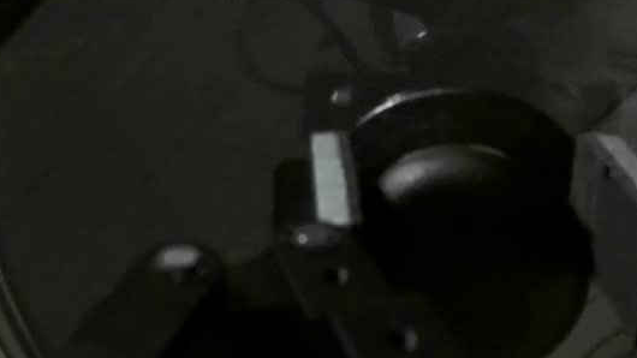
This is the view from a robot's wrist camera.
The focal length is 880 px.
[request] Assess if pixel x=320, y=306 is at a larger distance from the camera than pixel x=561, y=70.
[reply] Nope
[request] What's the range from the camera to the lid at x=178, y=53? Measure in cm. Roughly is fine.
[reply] About 21 centimetres
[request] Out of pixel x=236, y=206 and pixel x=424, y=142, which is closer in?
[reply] Pixel x=424, y=142
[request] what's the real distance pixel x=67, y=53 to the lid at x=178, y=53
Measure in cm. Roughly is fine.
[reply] About 3 centimetres
